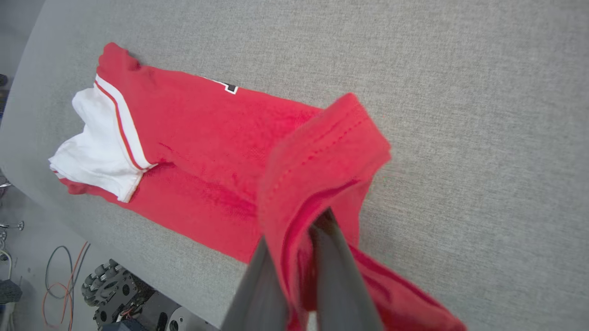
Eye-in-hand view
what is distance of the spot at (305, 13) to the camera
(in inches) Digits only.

7.7

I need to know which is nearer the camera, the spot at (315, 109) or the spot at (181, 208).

spot at (315, 109)

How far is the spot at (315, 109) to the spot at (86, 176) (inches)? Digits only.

9.6

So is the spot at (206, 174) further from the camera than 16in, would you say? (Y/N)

N

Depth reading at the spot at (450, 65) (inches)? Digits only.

6.0

